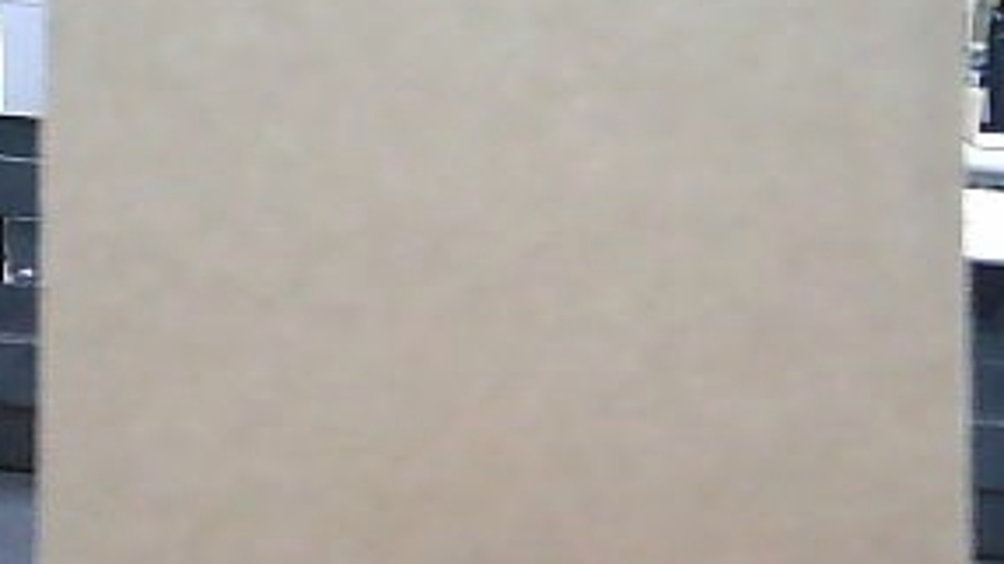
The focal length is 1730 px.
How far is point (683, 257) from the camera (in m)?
0.090
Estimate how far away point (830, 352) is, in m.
0.091
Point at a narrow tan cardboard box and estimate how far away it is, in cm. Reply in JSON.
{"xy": [505, 453], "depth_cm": 9.0}
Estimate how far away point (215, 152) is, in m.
0.090
